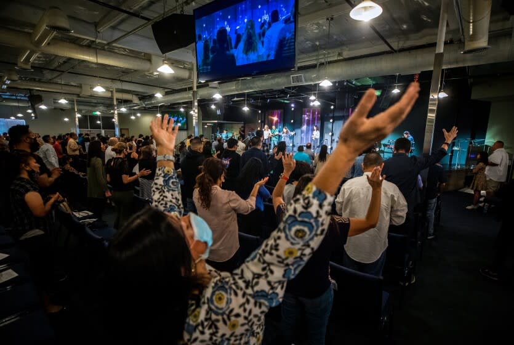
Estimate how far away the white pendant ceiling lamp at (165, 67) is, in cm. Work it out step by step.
Edge pixels: (163, 62), (173, 73)
Real size ≈ 30.5 cm
Size in the image = √((173 - 163)² + (73 - 62)²) = 15 px
Focal length ≈ 240 px
Distance = focal length · real size / size in the image = 240 · 30.5 / 15 = 488.0 cm
